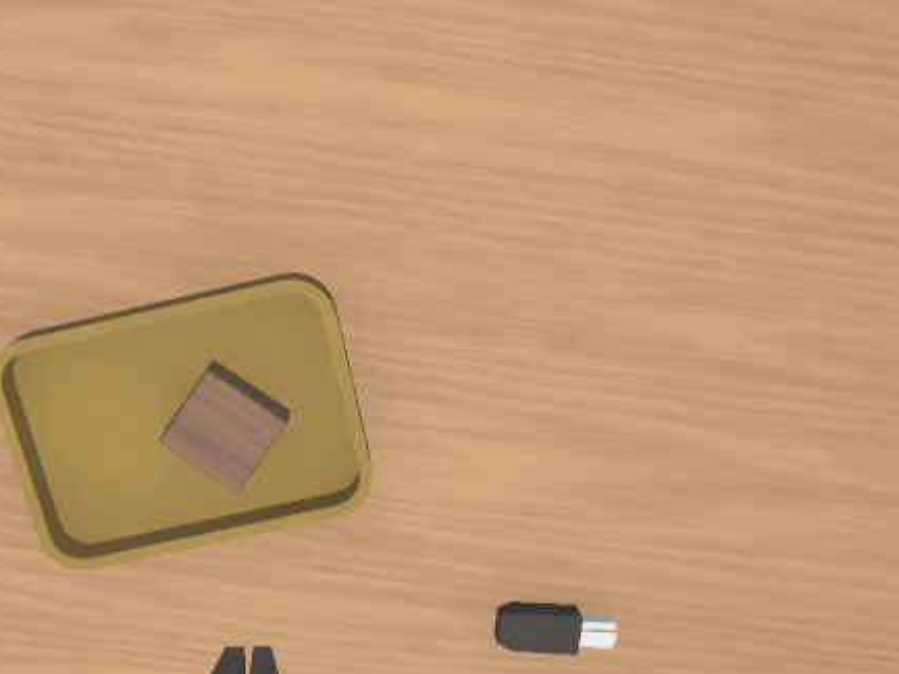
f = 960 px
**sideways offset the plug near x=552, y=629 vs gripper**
Right by 106 mm.

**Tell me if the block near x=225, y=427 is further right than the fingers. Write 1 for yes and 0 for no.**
0

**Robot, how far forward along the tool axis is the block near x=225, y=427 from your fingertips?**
242 mm.

